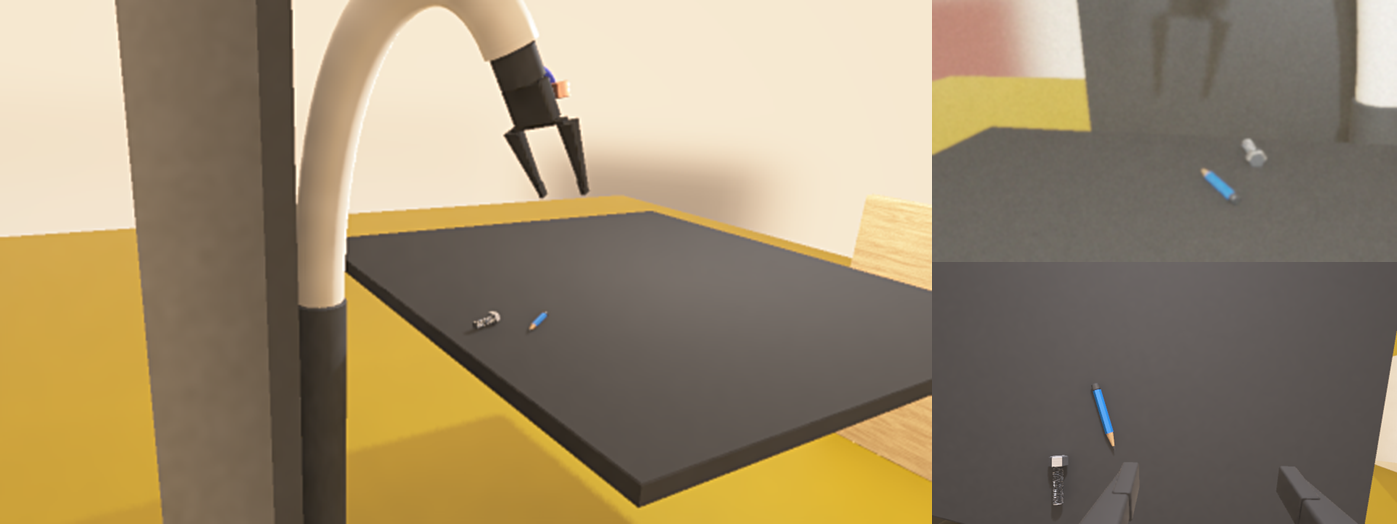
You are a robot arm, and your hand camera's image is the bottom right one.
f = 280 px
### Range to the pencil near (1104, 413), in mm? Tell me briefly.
About 336 mm from the camera.

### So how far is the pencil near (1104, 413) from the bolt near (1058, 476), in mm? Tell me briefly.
Approximately 88 mm.

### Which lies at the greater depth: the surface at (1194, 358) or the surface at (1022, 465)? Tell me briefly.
That's the surface at (1194, 358).

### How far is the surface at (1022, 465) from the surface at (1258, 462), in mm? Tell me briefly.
Roughly 298 mm in a straight line.

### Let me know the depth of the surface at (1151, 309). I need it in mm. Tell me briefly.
It's about 376 mm away.

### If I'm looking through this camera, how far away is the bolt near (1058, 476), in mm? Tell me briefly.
It's about 313 mm away.

